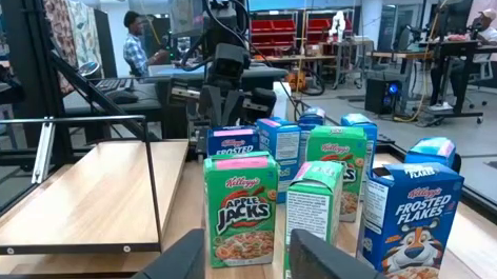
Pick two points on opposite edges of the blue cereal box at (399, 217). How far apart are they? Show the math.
True size ≈ 8.4 cm
Opposite edges: (364, 207), (449, 232)
Size in the image = √((449 - 364)² + (232 - 207)²) = 89 px
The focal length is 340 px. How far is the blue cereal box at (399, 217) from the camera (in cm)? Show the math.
Depth = focal length · true size / size in the image = 340 · 8.4 / 89 = 32.1 cm
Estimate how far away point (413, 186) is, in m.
0.304
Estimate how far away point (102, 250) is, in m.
0.366
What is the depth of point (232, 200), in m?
0.361
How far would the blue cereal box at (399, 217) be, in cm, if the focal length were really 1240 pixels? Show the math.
Depth = focal length · true size / size in the image = 1240 · 8.4 / 89 = 117.0 cm
